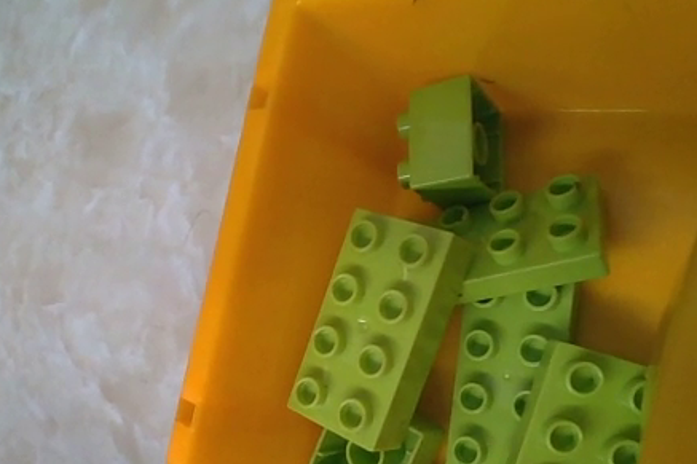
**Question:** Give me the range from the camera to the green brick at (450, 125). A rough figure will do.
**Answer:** 182 millimetres

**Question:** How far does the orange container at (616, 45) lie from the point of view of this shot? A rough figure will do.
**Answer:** 146 millimetres

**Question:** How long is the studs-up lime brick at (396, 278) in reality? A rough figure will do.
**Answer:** 62 millimetres

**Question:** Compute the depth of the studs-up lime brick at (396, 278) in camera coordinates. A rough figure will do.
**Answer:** 174 millimetres

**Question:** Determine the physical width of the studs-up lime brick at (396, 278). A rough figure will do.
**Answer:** 35 millimetres

